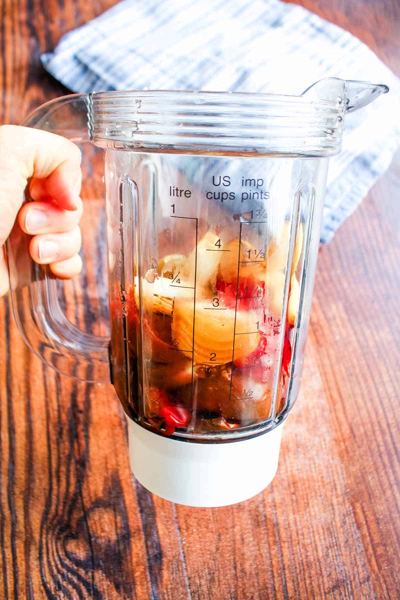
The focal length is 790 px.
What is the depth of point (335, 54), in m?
0.631
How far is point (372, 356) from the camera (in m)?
0.570
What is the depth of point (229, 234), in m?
0.399
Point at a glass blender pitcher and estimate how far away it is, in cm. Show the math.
Position in the image: (198, 273)
Edge pixels: (174, 501), (216, 93)
Size in pixels = √((216 - 174)² + (501 - 93)²) = 410 px
Physical size ≈ 21.6 cm
Depth = focal length × physical size / size in pixels = 790 × 21.6 / 410 = 41.6 cm
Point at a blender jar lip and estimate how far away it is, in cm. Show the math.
Position in the image: (215, 122)
Edge pixels: (87, 117), (343, 126)
Size in pixels = √((343 - 87)² + (126 - 117)²) = 256 px
Physical size ≈ 12.7 cm
Depth = focal length × physical size / size in pixels = 790 × 12.7 / 256 = 39.2 cm
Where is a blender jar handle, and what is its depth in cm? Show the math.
Position in the image: (44, 284)
Edge pixels: (49, 104), (56, 370)
Size in pixels = √((56 - 49)² + (370 - 104)²) = 266 px
Physical size ≈ 15.9 cm
Depth = focal length × physical size / size in pixels = 790 × 15.9 / 266 = 47.2 cm
